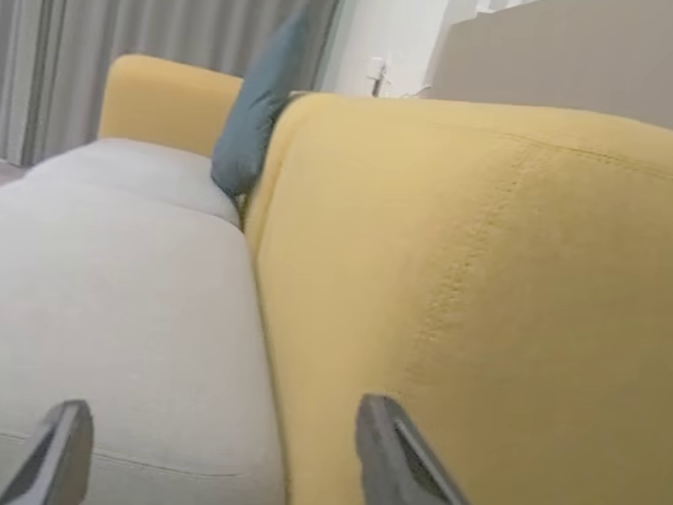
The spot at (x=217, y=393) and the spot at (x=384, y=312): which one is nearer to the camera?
The spot at (x=384, y=312)
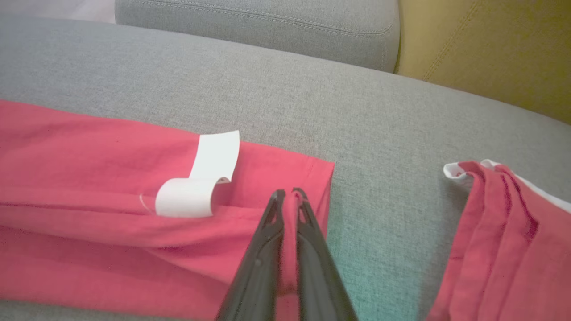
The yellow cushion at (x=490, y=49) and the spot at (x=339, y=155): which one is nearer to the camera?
The spot at (x=339, y=155)
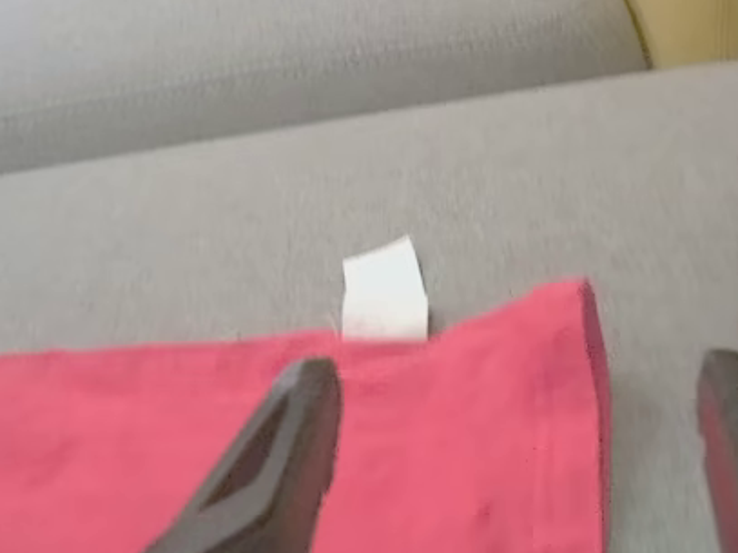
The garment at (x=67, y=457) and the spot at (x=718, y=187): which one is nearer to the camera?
The garment at (x=67, y=457)
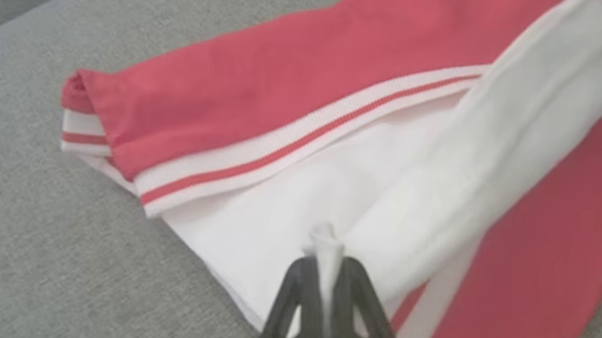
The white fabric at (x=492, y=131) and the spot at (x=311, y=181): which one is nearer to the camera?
The white fabric at (x=492, y=131)
